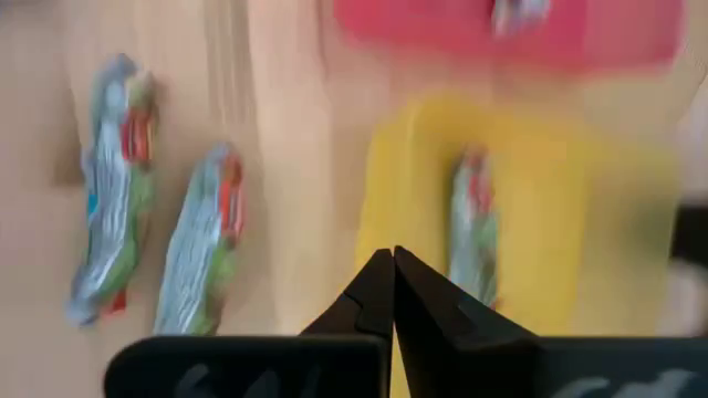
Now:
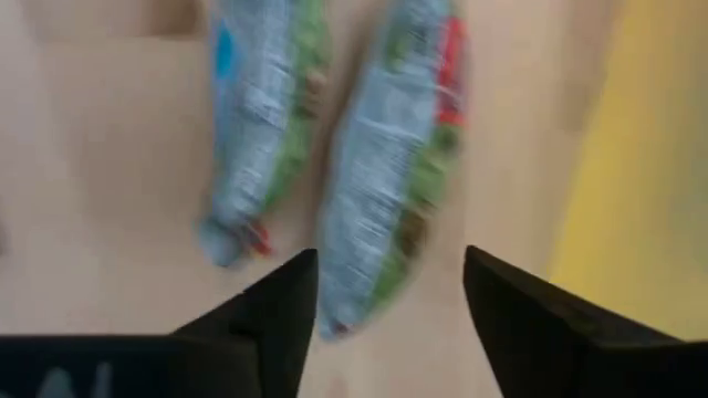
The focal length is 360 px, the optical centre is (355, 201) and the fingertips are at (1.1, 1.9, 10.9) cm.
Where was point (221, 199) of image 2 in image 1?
[83, 285]
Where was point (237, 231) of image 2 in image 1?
[95, 303]
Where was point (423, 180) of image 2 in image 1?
[217, 270]
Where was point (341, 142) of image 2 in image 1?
[170, 245]
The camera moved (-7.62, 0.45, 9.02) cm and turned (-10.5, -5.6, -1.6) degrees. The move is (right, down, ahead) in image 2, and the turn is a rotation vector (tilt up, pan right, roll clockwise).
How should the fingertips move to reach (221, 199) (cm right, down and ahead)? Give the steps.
Same point in image 1: (83, 285)
Lens distortion: small
Without the rotation = (83, 285) rotated by (10.5, 5.6, 1.6) degrees = (139, 208)
Shift in x = 139 - 221 = -82 px
Pixels from centre = 139 - 355 = -216 px
Depth = (focal length * move right - pixels from centre * move ahead) / shift = (360 * (-7.62) - (-216) * 9.02) / (-82) = (-2743.2 - (-1948.32)) / (-82) = -794.88 / (-82) = 9.7 cm
Right of the camera = (x - centre x) * depth / focal length = (221 - 355) * 9.7 / 360 = -3.6 cm
Down from the camera = (y - centre y) * depth / focal length = (199 - 201) * 9.7 / 360 = -0.1 cm
Offset = (right, down, depth) - fingertips = (-3.6, -0.1, 9.7) - (1.1, 1.9, 10.9) = (-4.7, -2.0, -1.2) cm
Between the fingers? no
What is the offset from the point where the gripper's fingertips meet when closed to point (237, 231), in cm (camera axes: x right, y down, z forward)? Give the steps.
Same point in image 1: (95, 303)
Lens distortion: small
Without the rotation = (95, 303) rotated by (10.5, 5.6, 1.6) degrees = (150, 224)
Shift in x = 150 - 237 = -87 px
Pixels from centre = 150 - 355 = -205 px
Depth = (focal length * move right - pixels from centre * move ahead) / shift = (360 * (-7.62) - (-205) * 9.02) / (-87) = (-2743.2 - (-1849.1)) / (-87) = -894.1 / (-87) = 10.3 cm
Right of the camera = (x - centre x) * depth / focal length = (237 - 355) * 10.3 / 360 = -3.4 cm
Down from the camera = (y - centre y) * depth / focal length = (231 - 201) * 10.3 / 360 = 0.9 cm
Offset = (right, down, depth) - fingertips = (-3.4, 0.9, 10.3) - (1.1, 1.9, 10.9) = (-4.5, -1.0, -0.6) cm
Between the fingers? maybe
